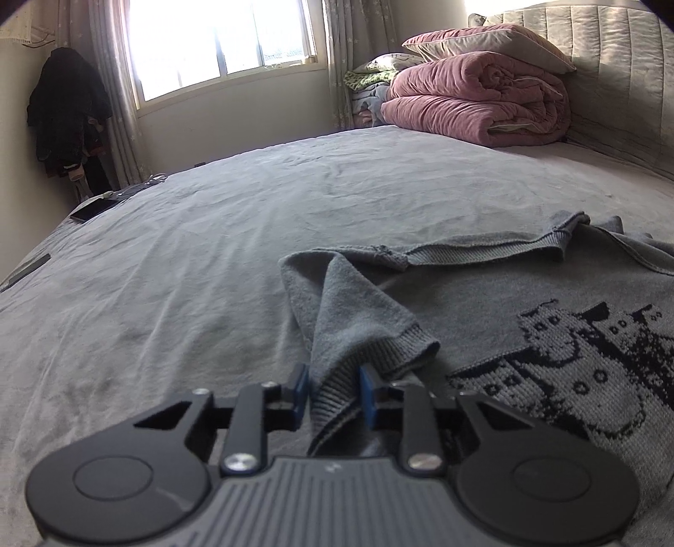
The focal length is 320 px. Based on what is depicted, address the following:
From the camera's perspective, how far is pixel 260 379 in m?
0.191

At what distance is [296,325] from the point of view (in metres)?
0.231

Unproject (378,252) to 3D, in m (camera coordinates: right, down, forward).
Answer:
(0.038, -0.037, 0.256)

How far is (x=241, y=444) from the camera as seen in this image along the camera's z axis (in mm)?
66

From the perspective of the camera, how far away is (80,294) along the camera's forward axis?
35.1 cm

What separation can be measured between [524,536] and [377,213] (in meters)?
0.393

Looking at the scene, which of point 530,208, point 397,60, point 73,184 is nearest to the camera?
point 530,208

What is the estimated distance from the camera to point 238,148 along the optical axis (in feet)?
6.663

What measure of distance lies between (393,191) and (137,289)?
38.8 centimetres

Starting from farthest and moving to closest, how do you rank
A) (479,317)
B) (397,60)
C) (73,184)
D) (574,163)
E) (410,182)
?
(73,184) → (397,60) → (574,163) → (410,182) → (479,317)

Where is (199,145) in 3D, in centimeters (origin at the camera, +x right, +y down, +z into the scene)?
(-94.8, -109.0, 193.6)

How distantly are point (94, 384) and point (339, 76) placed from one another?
7.433 feet

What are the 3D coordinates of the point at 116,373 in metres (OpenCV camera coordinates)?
(-0.175, 0.062, 0.208)

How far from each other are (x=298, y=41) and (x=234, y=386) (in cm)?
260.6

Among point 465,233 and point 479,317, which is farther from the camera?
point 465,233

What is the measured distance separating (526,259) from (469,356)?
14.7 cm

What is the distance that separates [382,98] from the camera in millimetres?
1489

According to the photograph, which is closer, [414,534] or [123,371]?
[414,534]

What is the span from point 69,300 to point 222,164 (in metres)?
0.843

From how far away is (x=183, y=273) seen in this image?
0.333m

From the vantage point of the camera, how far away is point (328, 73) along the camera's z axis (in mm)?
1876

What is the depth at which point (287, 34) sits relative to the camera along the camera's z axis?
1.770 m

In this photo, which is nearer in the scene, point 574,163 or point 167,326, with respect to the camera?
point 167,326
